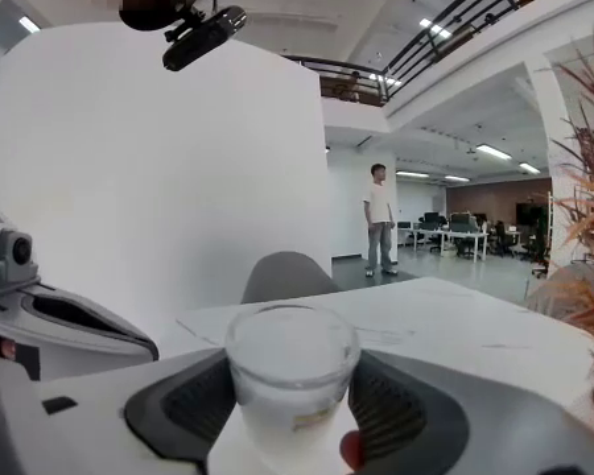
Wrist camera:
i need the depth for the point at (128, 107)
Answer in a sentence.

From the look of it, the point at (128, 107) is 0.9m from the camera.

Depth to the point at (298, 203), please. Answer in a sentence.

Seen from the camera, the point at (298, 203) lies at a depth of 1.2m.

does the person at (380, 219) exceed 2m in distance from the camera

yep

